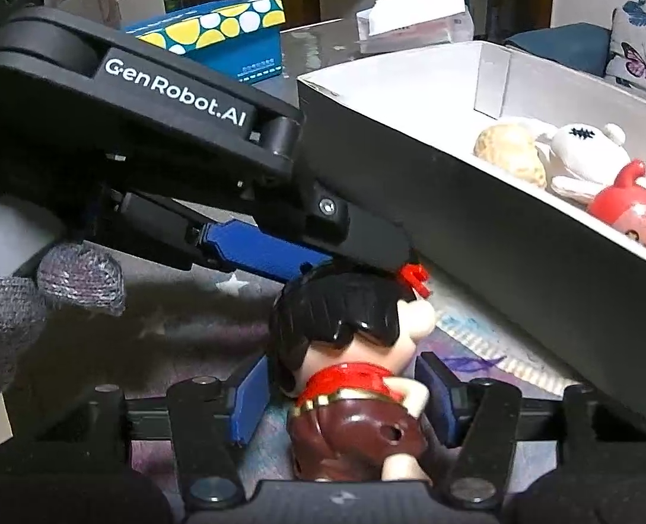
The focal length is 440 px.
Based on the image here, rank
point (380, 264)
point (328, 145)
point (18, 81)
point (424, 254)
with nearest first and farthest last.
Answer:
1. point (18, 81)
2. point (380, 264)
3. point (424, 254)
4. point (328, 145)

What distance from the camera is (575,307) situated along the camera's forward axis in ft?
0.508

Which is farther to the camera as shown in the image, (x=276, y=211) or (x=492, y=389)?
(x=276, y=211)

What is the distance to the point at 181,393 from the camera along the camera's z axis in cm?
9.2

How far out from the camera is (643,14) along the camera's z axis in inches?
42.12

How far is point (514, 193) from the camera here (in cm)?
15.7

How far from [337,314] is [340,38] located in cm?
59.7

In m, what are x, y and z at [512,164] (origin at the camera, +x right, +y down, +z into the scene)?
(0.108, -0.056, 0.234)

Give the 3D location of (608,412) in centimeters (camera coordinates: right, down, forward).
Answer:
(5.8, 3.1, 7.3)

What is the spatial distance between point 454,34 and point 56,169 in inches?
17.66

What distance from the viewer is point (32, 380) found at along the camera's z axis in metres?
0.190

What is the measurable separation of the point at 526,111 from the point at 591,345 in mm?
241

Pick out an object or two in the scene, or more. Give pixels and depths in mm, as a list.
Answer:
- doll (350, 377): 122 mm
- box (519, 253): 173 mm

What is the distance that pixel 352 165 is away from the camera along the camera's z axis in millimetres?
254

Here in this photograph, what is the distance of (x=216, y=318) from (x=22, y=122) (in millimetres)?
144

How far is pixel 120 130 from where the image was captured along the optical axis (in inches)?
3.61

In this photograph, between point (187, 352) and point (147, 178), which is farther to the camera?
point (187, 352)

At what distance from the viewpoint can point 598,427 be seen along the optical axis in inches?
2.88
